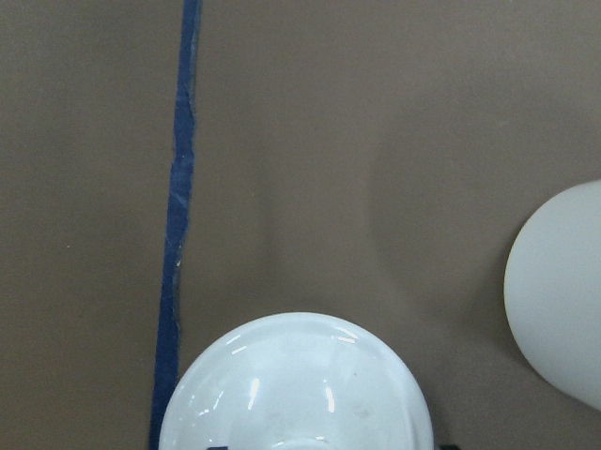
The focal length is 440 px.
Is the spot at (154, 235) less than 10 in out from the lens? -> yes
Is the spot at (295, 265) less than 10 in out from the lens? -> yes
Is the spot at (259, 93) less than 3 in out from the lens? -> no
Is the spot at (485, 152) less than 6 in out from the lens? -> no
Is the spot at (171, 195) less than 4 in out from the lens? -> no
